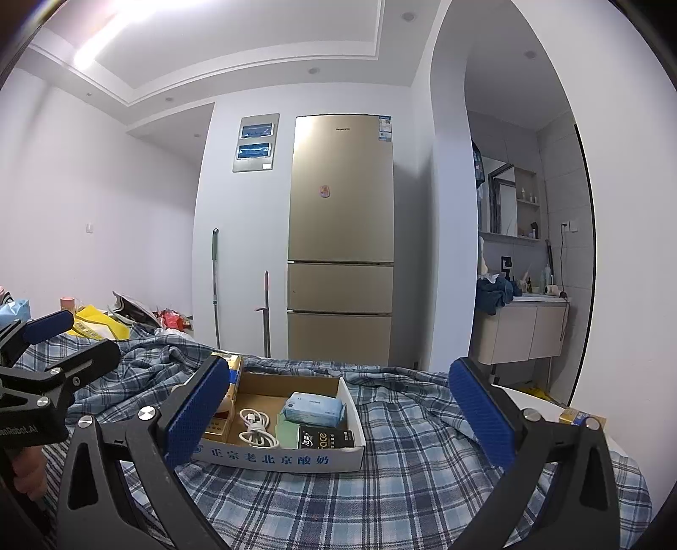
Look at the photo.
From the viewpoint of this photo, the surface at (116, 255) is 2.1 metres away.
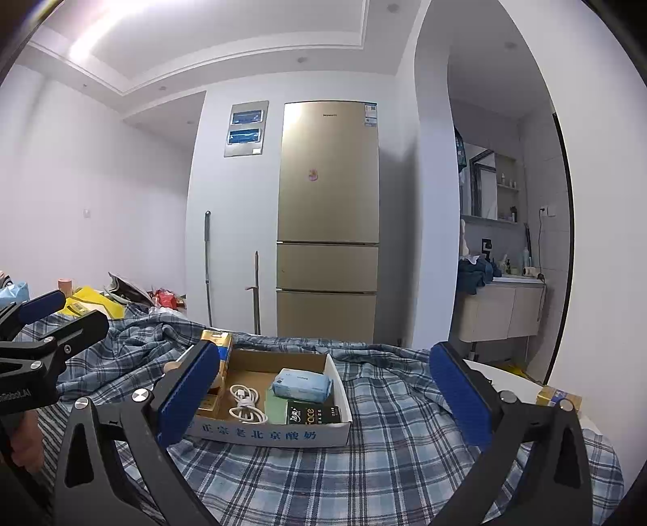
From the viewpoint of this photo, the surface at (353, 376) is 0.4 metres away.
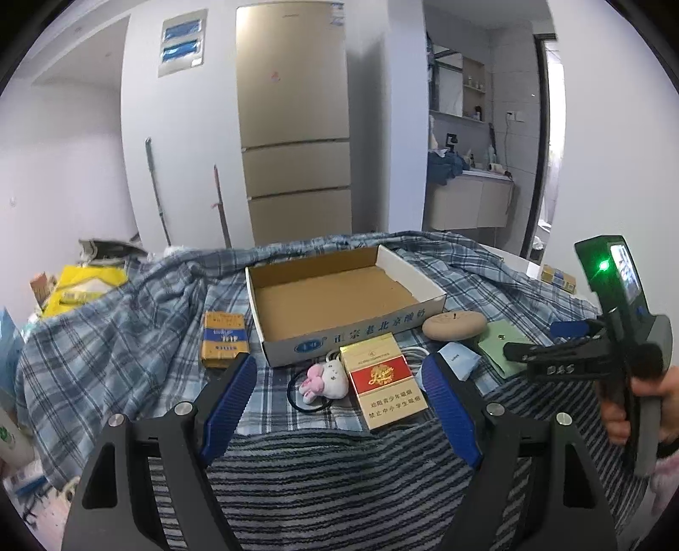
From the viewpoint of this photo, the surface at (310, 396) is 0.2 metres away.
